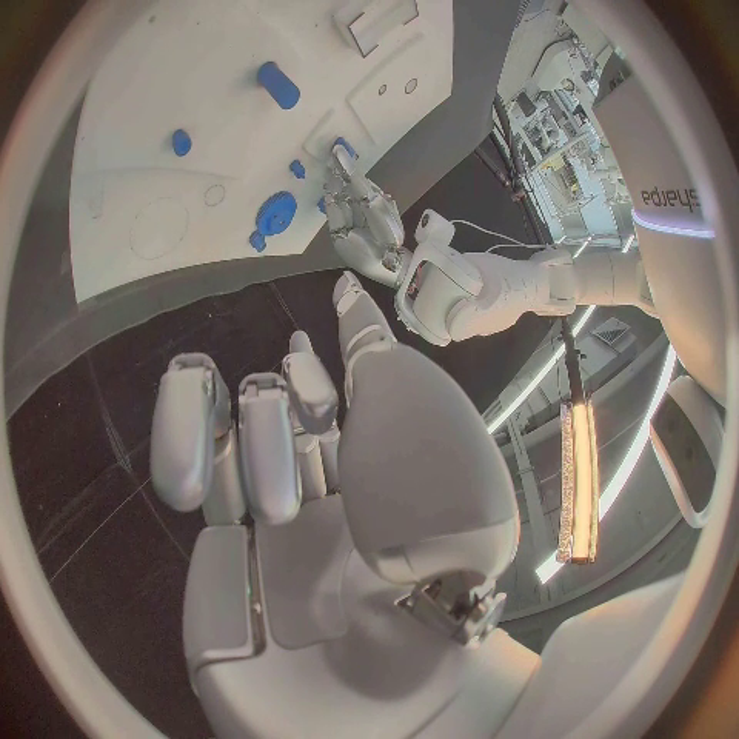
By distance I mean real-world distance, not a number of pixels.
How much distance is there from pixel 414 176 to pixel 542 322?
1.32m

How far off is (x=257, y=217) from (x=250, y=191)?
0.04 m

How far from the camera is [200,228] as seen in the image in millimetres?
170

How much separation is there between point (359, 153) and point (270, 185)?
5.61 inches

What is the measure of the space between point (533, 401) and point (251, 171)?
386.7 cm

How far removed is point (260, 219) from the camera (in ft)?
0.74

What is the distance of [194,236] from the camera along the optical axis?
0.555 feet

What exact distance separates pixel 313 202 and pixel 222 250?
15.8cm

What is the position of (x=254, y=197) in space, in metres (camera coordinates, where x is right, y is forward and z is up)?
(-0.130, 0.200, 0.166)

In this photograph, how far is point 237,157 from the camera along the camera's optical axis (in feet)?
0.42

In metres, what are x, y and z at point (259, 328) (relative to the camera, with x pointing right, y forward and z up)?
(-0.447, 0.836, 0.140)

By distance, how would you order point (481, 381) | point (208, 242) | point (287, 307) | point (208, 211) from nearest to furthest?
point (208, 211) → point (208, 242) → point (287, 307) → point (481, 381)

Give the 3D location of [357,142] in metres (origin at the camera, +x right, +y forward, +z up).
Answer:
(-0.006, 0.225, 0.254)

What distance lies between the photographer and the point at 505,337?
44.43 inches

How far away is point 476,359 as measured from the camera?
3.759 feet

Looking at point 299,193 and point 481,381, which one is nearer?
point 299,193

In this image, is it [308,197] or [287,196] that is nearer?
[287,196]

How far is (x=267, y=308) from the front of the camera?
880mm

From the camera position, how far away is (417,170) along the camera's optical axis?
42.3 cm

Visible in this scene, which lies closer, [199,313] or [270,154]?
[270,154]

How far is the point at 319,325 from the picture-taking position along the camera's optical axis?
1.06m

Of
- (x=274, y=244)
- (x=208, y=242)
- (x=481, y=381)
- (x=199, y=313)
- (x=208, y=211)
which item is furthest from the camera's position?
(x=481, y=381)

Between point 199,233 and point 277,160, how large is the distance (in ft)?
0.36
